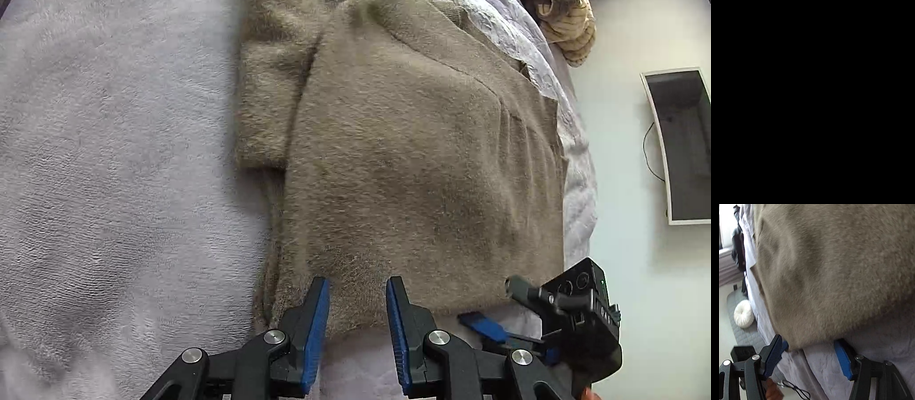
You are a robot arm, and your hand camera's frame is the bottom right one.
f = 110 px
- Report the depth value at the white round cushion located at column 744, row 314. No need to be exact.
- 111 cm.
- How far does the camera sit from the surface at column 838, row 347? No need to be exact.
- Maybe 9 cm.
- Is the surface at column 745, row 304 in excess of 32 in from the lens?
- yes
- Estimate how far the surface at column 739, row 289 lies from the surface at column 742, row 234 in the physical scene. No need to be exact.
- It comes to 134 cm.
